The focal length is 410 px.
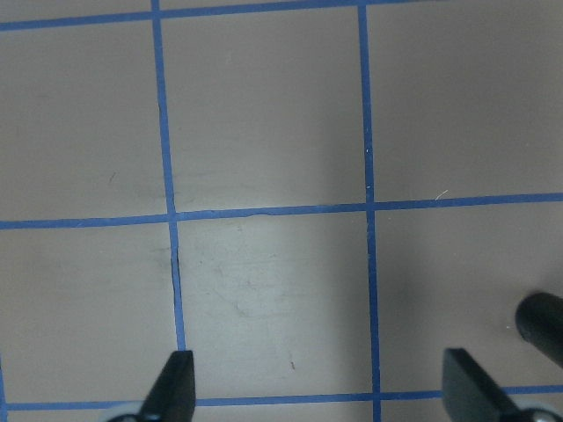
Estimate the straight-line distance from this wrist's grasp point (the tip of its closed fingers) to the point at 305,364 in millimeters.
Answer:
372

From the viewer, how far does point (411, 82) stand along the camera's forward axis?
18.66 inches

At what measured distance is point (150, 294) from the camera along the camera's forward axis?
19.89 inches

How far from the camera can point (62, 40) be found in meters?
0.481

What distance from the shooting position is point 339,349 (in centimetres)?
50.4

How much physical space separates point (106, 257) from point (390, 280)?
0.349 m

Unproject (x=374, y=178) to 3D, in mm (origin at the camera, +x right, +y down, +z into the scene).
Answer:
(106, -39, 485)

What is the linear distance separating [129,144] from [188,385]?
0.408 metres

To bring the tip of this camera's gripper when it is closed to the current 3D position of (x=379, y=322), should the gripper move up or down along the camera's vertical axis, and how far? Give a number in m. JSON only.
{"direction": "down", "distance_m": 0.079}

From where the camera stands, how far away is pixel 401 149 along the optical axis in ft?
1.578

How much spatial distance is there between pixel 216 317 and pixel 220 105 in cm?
25.9

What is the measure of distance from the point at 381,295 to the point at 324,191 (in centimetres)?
14.6

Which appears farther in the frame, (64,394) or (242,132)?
(64,394)

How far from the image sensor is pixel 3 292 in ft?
1.675

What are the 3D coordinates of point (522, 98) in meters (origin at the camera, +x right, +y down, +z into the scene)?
(0.275, -0.130, 0.472)

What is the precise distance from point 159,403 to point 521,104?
0.507 m

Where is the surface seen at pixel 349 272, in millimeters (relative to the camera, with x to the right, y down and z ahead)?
(78, 75, 496)

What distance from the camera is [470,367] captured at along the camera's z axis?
128 millimetres

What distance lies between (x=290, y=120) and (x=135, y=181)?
0.201m

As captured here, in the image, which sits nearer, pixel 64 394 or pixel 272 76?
pixel 272 76

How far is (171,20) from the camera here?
476mm

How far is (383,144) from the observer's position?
481 mm

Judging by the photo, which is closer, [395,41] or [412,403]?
[395,41]

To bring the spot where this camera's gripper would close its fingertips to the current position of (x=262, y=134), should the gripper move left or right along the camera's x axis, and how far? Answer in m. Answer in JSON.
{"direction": "left", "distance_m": 0.039}

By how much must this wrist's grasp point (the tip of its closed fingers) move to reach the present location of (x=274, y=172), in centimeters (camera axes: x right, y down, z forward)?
(-2.4, -10.4, 32.7)
